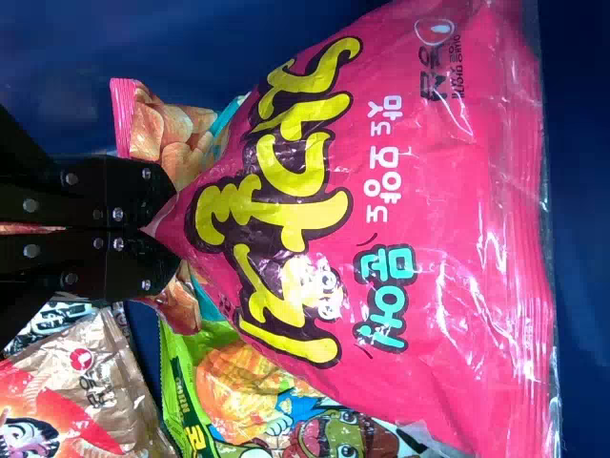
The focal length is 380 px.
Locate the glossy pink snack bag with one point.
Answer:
(410, 219)

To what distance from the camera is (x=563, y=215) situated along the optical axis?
0.19 m

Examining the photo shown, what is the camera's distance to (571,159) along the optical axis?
6.79 inches

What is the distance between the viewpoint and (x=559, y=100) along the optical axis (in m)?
0.17
